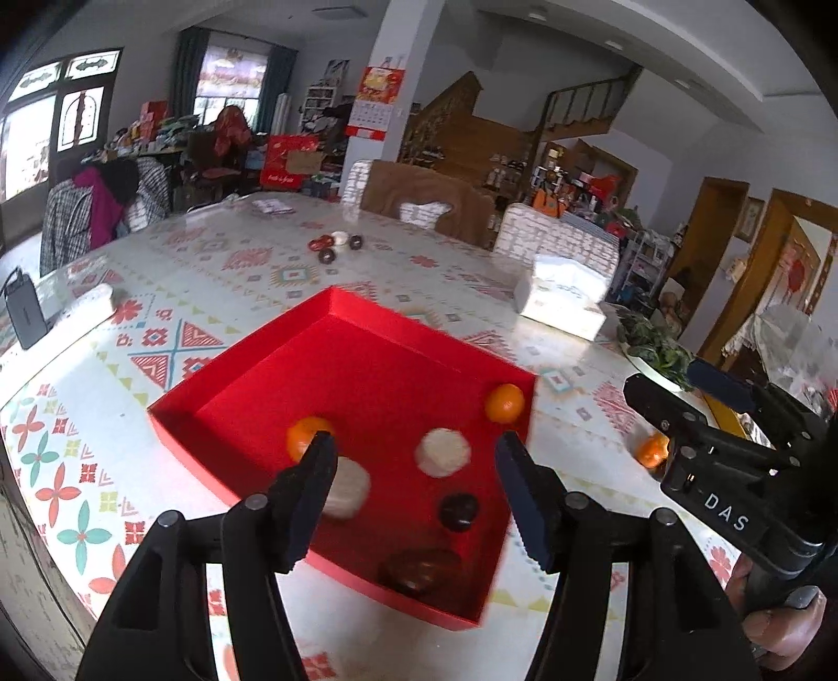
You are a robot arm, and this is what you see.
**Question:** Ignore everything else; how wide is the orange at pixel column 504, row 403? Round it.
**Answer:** About 4cm

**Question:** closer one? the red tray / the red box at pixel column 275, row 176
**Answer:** The red tray

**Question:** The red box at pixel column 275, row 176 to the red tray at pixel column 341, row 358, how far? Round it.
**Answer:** About 272cm

